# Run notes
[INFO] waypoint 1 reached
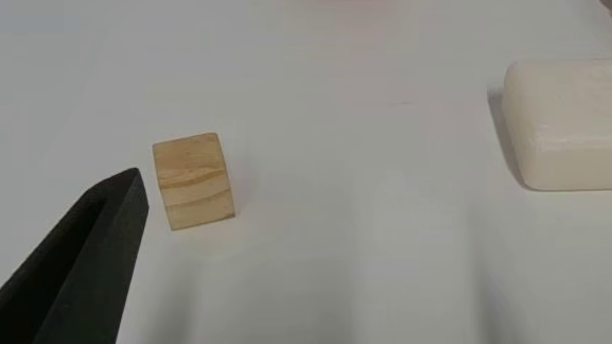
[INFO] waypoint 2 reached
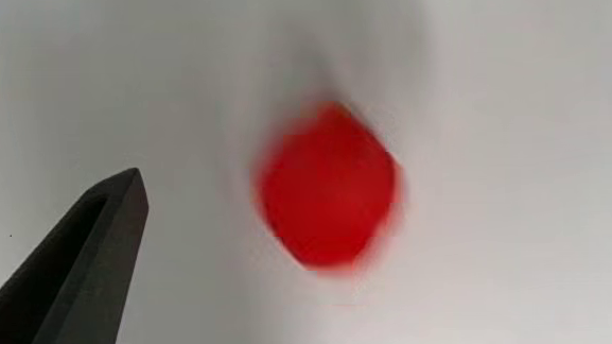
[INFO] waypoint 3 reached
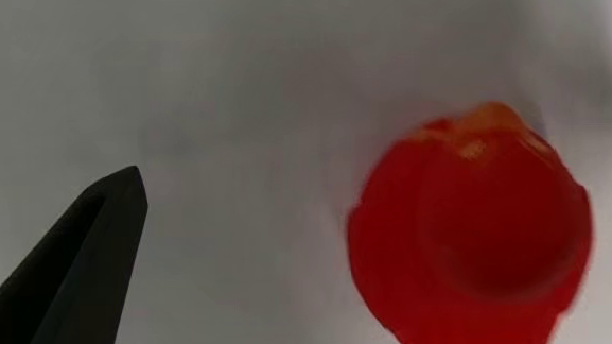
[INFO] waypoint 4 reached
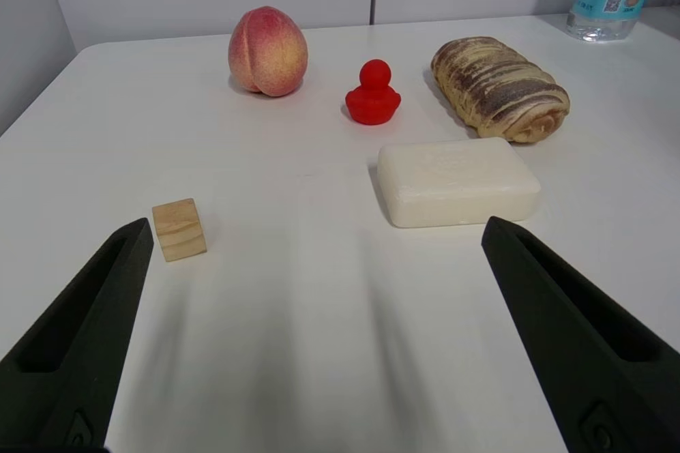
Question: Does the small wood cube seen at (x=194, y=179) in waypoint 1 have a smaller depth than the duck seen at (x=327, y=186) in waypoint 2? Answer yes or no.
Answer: no

